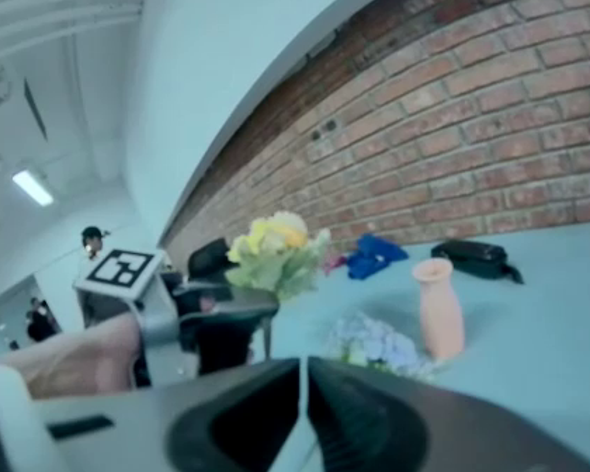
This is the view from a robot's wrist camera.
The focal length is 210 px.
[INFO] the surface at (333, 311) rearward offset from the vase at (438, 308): 25.0cm
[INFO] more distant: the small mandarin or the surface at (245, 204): not in the image
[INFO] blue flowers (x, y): (372, 343)
